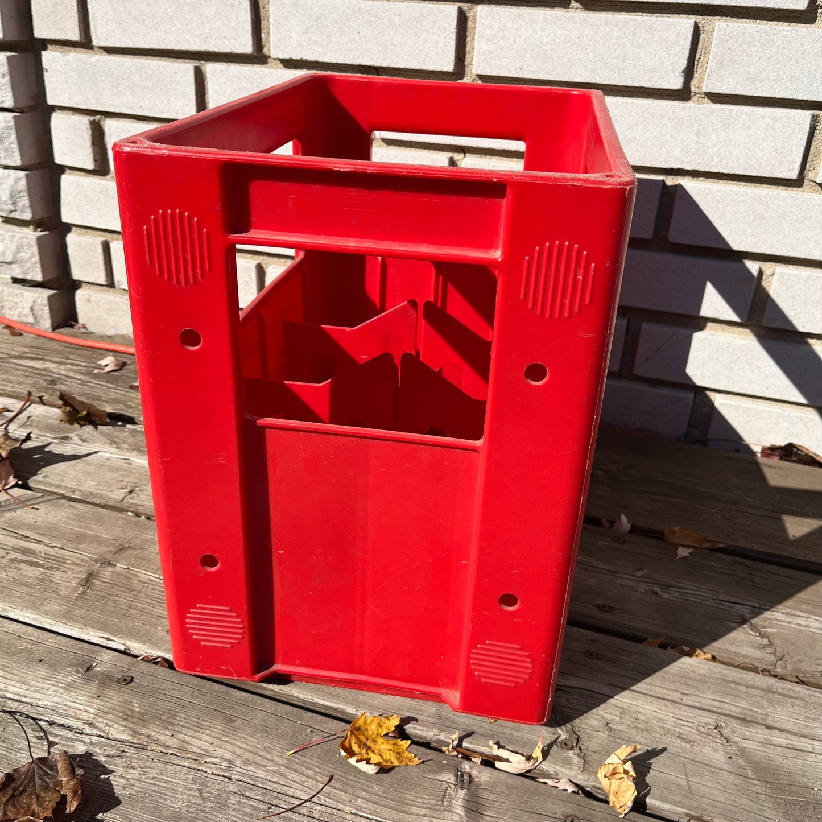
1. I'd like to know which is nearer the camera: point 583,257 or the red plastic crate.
point 583,257
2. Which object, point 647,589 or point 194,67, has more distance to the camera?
point 194,67
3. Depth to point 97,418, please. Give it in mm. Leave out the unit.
1118
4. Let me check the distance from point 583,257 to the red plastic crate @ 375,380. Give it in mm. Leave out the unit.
191
